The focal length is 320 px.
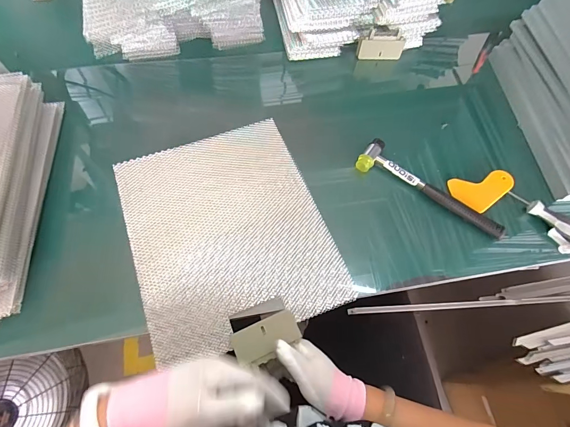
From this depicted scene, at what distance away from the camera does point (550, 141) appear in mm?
527

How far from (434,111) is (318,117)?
1.549ft

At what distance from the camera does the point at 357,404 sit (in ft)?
1.247

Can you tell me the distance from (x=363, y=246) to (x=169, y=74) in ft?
2.974

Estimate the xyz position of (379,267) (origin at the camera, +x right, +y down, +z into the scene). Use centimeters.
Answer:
(35.2, 20.0, 118.0)

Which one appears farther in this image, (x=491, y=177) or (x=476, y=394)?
(x=476, y=394)

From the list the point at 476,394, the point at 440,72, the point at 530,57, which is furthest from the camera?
the point at 440,72

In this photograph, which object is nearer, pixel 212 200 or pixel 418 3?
pixel 212 200

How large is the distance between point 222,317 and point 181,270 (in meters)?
0.090

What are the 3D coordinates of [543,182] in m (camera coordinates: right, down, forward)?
(0.445, -0.053, 0.547)

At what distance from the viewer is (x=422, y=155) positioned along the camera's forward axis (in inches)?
34.41

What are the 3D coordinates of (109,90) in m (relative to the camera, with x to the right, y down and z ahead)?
(-0.495, -0.347, 0.897)

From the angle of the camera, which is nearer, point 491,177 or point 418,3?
point 491,177

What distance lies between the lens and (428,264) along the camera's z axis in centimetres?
87.4

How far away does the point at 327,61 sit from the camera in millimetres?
670

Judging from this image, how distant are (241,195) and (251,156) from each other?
2.95 inches

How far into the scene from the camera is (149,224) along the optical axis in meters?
0.470

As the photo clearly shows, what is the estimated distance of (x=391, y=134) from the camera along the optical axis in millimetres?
971

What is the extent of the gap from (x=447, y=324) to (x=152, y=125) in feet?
3.528

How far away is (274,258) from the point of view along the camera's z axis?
0.465 metres

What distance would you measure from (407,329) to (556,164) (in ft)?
1.237

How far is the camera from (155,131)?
0.714 metres

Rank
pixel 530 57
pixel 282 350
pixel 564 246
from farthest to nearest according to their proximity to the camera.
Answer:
pixel 530 57, pixel 564 246, pixel 282 350
